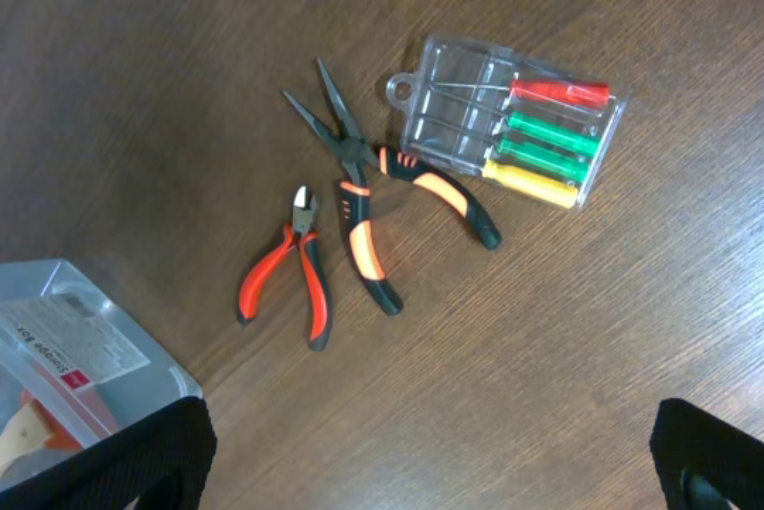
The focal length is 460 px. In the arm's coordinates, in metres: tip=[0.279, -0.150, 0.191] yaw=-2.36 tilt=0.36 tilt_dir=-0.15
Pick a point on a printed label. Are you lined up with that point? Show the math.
Printed label: pixel (74, 342)
Going straight down, the gripper lands at: (501, 264)
Offset right in the picture ≈ -0.280 m
Offset up in the picture ≈ -0.056 m
Picture right, in the arm's axes = (cos(yaw), sin(yaw)) = (cos(-2.36), sin(-2.36)) = (-0.710, -0.704)
Picture up, in the arm's axes = (-sin(yaw), cos(yaw)) = (0.704, -0.710)
Move = offset right · picture right + offset up · picture up = -0.280 · (-0.710, -0.704) + (-0.056) · (0.704, -0.710) = (0.159, 0.237) m
Target = tip + move = (0.279, -0.150) + (0.159, 0.237) = (0.438, 0.087) m
Distance to move = √(0.159² + 0.237²) = 0.285 m
Lined up (within 0.02 m)? 0.285 ≥ 0.02, so no
